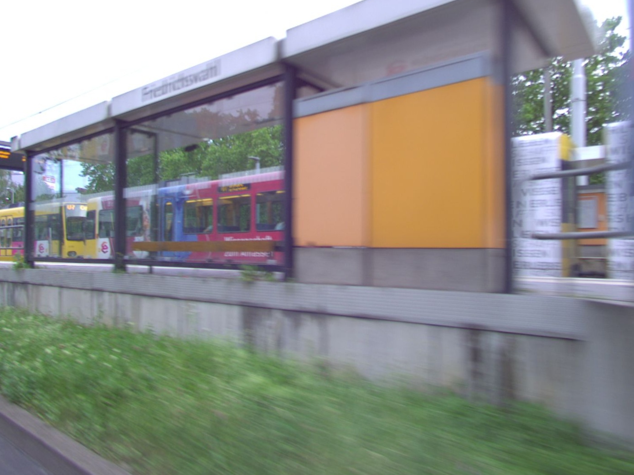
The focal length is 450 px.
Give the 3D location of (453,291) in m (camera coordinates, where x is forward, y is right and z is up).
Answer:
(3.70, 1.11, -0.43)

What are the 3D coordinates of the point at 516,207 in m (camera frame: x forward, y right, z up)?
(3.49, 1.52, 0.22)

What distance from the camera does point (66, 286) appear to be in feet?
25.9

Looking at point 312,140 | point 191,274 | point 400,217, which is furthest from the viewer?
point 191,274

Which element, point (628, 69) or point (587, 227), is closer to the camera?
point (628, 69)

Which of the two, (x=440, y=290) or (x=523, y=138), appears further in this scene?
(x=440, y=290)

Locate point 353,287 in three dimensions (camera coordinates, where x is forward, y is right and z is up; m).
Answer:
(4.28, 0.34, -0.45)

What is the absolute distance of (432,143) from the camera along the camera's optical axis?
3915 mm

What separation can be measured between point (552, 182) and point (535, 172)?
0.14m

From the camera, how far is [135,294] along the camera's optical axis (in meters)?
6.68

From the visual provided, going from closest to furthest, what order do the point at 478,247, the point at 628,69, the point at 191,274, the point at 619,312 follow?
the point at 628,69 < the point at 619,312 < the point at 478,247 < the point at 191,274

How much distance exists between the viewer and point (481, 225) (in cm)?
363

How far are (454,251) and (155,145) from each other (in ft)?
23.8

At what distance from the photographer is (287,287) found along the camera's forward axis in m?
4.78

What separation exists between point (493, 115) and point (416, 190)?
836 millimetres

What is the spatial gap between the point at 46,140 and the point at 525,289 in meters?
8.68

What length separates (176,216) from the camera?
50.4ft

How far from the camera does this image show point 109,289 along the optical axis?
277 inches

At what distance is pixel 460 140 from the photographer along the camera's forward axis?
374cm

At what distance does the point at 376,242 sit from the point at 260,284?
59.7 inches

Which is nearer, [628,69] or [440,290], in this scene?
[628,69]

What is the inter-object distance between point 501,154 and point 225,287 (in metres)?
3.36

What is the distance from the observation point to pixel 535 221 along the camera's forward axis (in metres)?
3.44
